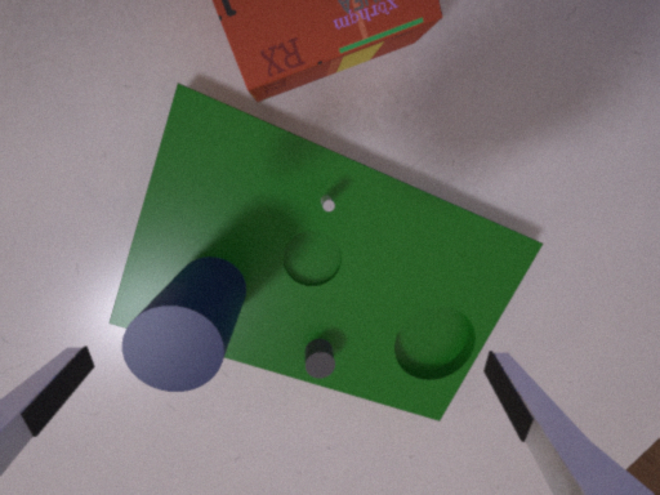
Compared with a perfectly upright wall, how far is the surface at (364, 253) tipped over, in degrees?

90

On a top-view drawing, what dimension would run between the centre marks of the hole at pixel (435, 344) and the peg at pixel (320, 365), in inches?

3

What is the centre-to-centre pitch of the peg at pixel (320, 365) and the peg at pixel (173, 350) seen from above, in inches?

3

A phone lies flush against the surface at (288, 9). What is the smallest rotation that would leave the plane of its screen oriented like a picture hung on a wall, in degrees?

90

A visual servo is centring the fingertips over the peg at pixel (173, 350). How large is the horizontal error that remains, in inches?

2

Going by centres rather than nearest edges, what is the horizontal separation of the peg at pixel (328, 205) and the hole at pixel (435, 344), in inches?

5

